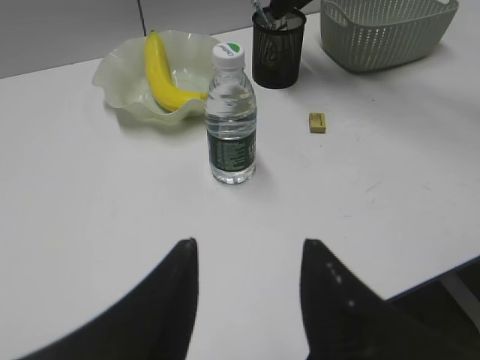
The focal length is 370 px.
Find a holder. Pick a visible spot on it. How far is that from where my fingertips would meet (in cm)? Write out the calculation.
Where the fingertips would meet: at (248, 275), depth ≈ 12.0 cm
Holder: at (277, 49), depth ≈ 54.8 cm
Forward = object depth - fingertip depth = 54.8 - 12.0 = 42.8 cm
Right of the fingertips ≈ 5.3 cm
Down from the fingertips ≈ -20.9 cm
Total distance = √(forward² + right² + down²) = √(42.8² + 5.3² + (-20.9)²) = 47.9 cm
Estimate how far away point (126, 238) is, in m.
0.405
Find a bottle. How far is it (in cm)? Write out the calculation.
Position in the image: (231, 124)
Opposite edges: (205, 113), (256, 113)
Apparent span = 256 - 205 = 51 px
True span ≈ 5.5 cm
Distance = focal length · true span / apparent span = 370 · 5.5 / 51 = 39.9 cm
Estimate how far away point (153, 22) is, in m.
0.665
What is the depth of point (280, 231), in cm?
41.1
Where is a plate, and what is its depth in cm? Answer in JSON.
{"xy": [124, 79], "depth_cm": 58.2}
